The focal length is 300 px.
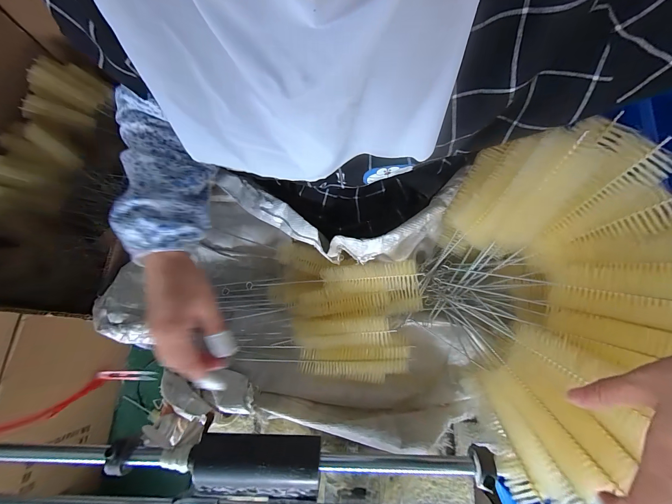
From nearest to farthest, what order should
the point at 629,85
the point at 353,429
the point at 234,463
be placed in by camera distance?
the point at 629,85, the point at 234,463, the point at 353,429

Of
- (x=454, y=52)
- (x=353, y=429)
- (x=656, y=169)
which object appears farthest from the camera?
(x=353, y=429)

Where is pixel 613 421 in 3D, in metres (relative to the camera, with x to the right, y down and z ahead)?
(0.225, 0.138, 0.241)

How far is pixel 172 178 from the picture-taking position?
0.973 feet

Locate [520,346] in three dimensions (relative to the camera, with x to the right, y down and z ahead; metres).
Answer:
(0.183, 0.094, 0.294)

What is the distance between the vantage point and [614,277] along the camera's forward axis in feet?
0.854

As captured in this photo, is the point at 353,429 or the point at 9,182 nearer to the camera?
the point at 353,429

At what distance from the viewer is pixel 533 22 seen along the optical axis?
15.3cm

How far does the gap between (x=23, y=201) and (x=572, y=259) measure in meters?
0.889

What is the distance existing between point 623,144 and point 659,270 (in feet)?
0.349

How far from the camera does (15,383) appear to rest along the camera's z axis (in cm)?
63.7

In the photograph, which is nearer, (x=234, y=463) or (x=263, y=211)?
(x=234, y=463)

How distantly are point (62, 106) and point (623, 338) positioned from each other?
39.80 inches

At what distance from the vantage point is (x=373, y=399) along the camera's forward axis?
0.397m

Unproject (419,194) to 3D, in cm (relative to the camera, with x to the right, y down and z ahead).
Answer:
(10.2, -7.0, 36.3)

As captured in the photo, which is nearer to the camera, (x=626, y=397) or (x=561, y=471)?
(x=626, y=397)

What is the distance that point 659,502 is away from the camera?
0.159 metres

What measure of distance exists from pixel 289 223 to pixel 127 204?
0.556 feet

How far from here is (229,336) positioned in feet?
0.993

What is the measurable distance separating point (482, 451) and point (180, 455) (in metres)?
0.298

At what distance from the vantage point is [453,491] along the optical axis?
0.385 meters

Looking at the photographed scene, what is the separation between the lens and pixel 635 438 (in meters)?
0.228

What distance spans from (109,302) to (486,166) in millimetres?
515
